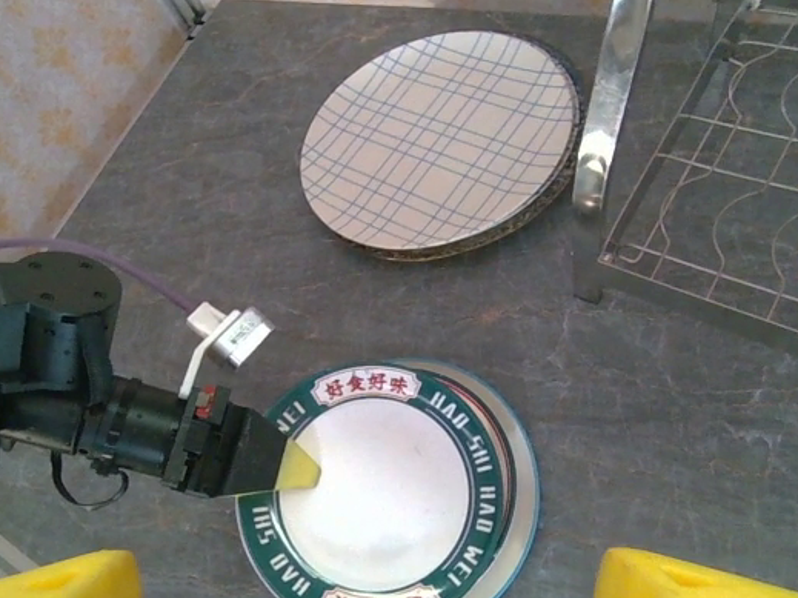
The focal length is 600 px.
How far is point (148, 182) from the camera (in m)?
0.708
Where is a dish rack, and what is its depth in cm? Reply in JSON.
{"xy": [731, 232], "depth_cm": 41.6}
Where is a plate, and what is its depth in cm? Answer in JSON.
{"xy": [440, 148], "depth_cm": 54.9}
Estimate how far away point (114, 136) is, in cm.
83.0
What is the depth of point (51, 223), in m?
0.790
